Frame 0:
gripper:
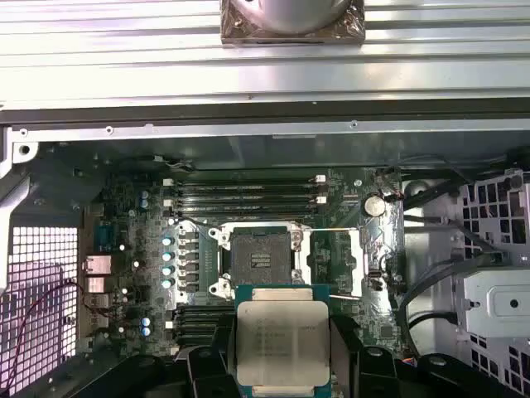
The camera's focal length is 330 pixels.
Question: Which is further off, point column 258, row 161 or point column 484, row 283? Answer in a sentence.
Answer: Of point column 258, row 161 and point column 484, row 283, the more remote from the camera is point column 258, row 161.

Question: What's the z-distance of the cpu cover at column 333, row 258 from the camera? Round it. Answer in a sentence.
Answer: From the lens, the cpu cover at column 333, row 258 is about 0.33 meters away.

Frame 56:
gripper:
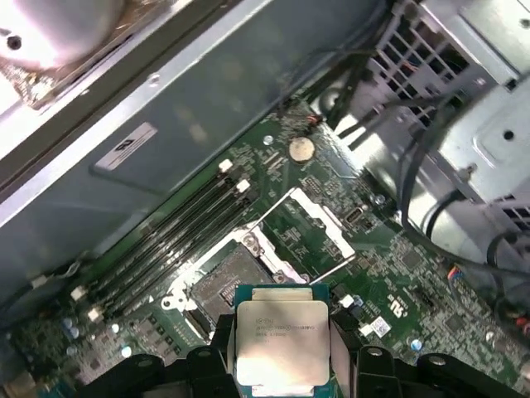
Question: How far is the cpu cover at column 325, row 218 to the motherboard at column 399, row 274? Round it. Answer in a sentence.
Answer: The real-world distance between the cpu cover at column 325, row 218 and the motherboard at column 399, row 274 is approximately 0.07 meters.

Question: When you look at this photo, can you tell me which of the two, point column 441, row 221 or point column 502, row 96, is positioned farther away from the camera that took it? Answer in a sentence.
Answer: Measured from the camera, the farther of point column 441, row 221 and point column 502, row 96 is point column 441, row 221.

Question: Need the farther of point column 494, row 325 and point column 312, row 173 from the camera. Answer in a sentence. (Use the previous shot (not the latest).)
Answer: Measured from the camera, the farther of point column 494, row 325 and point column 312, row 173 is point column 312, row 173.

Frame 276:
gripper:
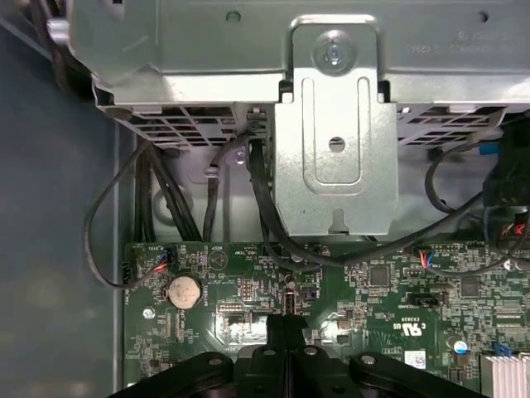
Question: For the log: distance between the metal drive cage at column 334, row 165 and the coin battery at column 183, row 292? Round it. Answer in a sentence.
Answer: The vector from the metal drive cage at column 334, row 165 to the coin battery at column 183, row 292 has a length of 0.13 meters.

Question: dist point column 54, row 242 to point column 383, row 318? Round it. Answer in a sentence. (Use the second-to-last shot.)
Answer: The distance of point column 54, row 242 from point column 383, row 318 is about 0.24 meters.

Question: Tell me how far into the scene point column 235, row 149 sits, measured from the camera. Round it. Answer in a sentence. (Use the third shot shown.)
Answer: The range from the camera to point column 235, row 149 is 0.22 meters.

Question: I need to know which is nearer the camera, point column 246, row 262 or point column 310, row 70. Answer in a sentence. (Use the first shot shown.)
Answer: Between point column 310, row 70 and point column 246, row 262, the nearer to the camera turns out to be point column 310, row 70.

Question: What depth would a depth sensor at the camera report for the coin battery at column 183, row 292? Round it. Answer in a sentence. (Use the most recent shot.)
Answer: The distance from the camera to the coin battery at column 183, row 292 comes out to 0.20 meters.

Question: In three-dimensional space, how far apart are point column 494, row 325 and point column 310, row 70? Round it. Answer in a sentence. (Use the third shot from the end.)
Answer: In the real scene, point column 494, row 325 and point column 310, row 70 are separated by 0.22 meters, point to point.

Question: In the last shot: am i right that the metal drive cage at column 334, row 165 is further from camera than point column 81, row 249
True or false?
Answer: False.

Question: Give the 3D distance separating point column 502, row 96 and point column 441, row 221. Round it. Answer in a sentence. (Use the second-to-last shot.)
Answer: As the crow flies, point column 502, row 96 to point column 441, row 221 is 0.12 meters.

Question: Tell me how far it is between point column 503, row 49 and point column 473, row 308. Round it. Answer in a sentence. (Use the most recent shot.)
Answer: The distance of point column 503, row 49 from point column 473, row 308 is about 0.15 meters.

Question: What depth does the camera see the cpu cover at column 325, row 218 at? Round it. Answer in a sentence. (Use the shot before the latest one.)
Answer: The camera sees the cpu cover at column 325, row 218 at a depth of 0.26 meters.

